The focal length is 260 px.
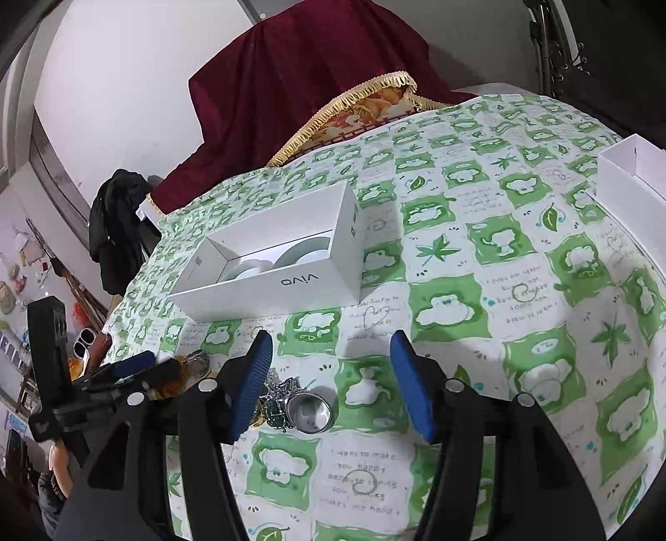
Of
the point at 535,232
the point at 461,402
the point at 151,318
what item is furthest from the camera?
the point at 151,318

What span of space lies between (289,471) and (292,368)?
0.07m

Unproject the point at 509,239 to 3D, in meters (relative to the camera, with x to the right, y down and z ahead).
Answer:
(0.121, -0.022, 0.142)

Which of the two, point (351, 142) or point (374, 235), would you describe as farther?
point (351, 142)

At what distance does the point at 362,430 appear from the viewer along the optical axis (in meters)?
0.11

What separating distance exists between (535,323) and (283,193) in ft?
1.18

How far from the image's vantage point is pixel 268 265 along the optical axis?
0.820 ft

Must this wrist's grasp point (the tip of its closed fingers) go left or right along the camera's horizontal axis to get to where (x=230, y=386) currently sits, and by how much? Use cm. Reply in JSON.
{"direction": "left", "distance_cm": 3.5}

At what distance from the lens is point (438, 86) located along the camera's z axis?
1.128ft

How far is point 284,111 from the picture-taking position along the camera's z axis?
42.0 centimetres

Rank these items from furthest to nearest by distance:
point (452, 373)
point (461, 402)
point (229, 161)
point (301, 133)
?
point (229, 161) > point (301, 133) > point (452, 373) > point (461, 402)

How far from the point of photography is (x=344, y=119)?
0.43m

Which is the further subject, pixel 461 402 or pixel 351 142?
pixel 351 142

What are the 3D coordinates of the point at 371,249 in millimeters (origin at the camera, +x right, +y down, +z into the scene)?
(32, -19, 203)

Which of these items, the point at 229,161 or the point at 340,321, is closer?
the point at 340,321

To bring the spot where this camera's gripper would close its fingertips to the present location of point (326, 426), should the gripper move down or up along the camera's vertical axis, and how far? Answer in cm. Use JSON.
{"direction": "down", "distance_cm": 4.6}

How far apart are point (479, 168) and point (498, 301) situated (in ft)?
0.51

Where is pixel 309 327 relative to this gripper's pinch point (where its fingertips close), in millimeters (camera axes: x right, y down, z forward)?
(-17, 2, 46)

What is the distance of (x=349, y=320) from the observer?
165mm

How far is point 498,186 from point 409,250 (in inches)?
4.14

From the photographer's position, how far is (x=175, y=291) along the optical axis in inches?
9.04

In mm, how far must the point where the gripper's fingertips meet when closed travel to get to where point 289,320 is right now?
67

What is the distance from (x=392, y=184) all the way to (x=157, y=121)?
3.362ft

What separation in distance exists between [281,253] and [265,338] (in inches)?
6.12

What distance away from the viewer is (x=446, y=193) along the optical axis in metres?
0.20

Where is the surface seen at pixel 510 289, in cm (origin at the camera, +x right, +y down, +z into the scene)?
(10.4, 1.0, 12.1)

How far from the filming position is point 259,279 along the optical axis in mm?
168
